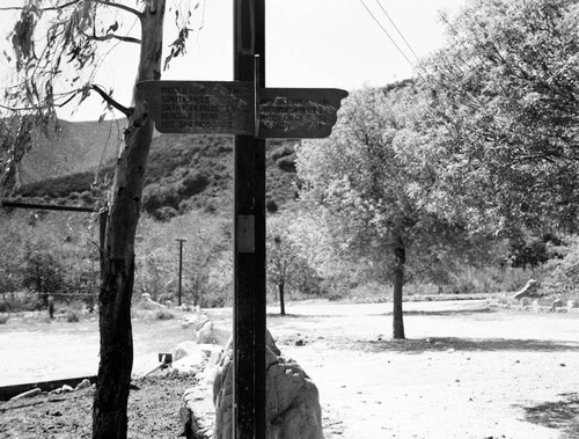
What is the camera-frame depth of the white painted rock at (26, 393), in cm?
784.0
